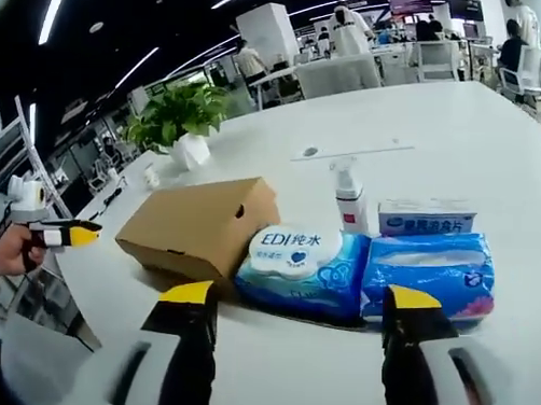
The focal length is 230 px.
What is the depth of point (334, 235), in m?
0.231
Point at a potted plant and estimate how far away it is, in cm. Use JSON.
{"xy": [174, 124], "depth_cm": 61.4}
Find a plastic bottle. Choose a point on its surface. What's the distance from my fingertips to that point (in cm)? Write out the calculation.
Where the fingertips would meet: at (317, 275), depth ≈ 12.8 cm
Plastic bottle: at (350, 199), depth ≈ 25.1 cm
Forward = object depth − fingertip depth = 25.1 − 12.8 = 12.3 cm
Right of the fingertips ≈ 4.7 cm
Down from the fingertips ≈ -3.6 cm
Total distance = √(forward² + right² + down²) = √(12.3² + 4.7² + (-3.6)²) = 13.7 cm
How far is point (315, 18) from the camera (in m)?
5.487
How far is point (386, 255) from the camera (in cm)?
19.7
